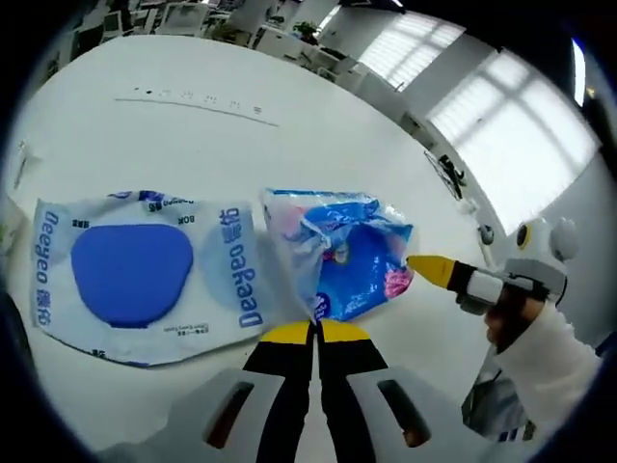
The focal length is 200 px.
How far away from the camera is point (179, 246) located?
0.122 metres

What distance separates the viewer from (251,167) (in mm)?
221

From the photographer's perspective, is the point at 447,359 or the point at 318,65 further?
the point at 318,65

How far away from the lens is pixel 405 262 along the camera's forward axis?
0.609 feet

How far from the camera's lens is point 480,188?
5.066ft

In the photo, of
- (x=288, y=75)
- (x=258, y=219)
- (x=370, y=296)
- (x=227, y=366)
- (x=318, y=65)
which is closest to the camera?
(x=227, y=366)

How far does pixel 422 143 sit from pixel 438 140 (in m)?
0.317

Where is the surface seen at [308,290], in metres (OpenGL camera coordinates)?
(-0.004, -0.035, -0.115)

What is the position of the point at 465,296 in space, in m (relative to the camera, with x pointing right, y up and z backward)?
(0.131, -0.058, -0.136)

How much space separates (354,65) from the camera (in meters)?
2.072

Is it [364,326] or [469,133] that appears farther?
[469,133]

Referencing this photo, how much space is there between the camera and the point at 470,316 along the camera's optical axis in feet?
1.227

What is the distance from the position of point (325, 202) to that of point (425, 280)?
25.9 cm

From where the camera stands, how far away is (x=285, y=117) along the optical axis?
0.329 meters

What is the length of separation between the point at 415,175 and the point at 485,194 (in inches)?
65.29

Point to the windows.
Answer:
(500, 125)

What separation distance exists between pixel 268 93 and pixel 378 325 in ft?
1.503

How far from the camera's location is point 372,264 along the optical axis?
171mm
